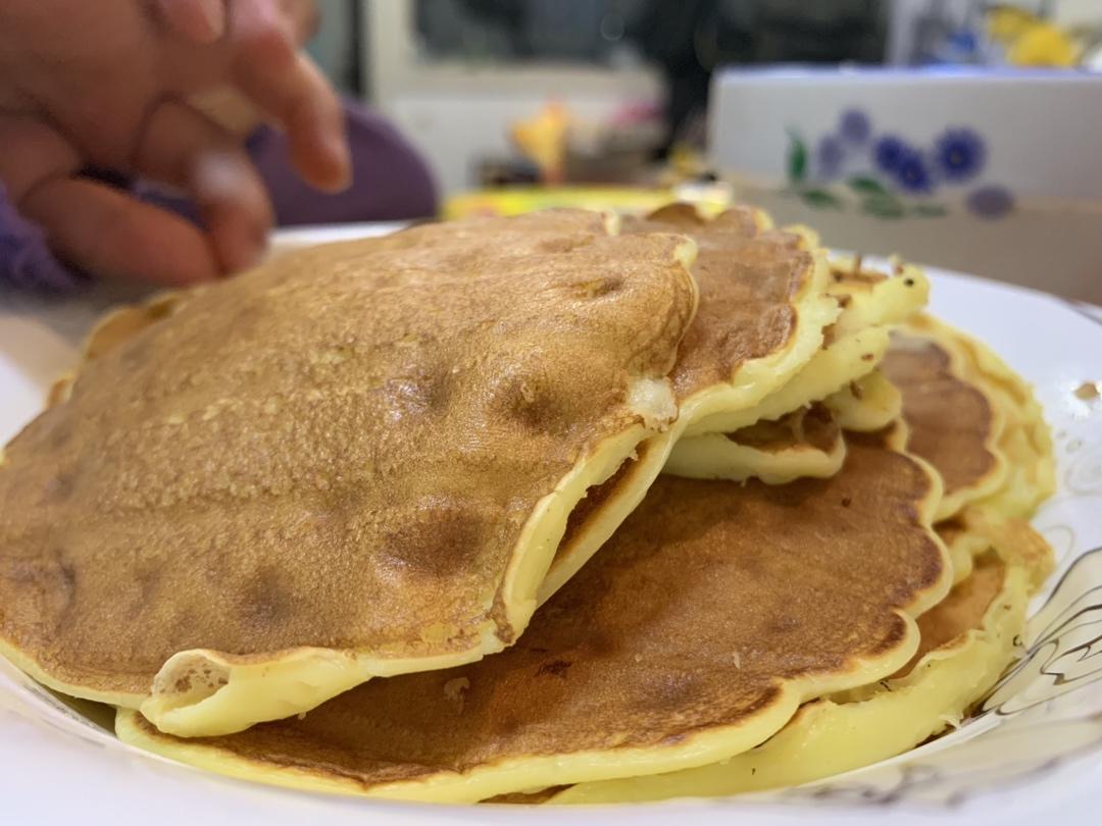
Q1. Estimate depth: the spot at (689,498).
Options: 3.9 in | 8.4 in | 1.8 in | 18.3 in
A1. 8.4 in

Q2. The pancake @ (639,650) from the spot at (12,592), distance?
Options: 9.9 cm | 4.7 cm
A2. 9.9 cm

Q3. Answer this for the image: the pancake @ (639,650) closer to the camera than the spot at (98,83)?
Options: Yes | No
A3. Yes

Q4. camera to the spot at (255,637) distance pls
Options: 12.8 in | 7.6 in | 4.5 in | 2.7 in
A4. 7.6 in

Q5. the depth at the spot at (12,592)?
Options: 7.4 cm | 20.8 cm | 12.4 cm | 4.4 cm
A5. 20.8 cm

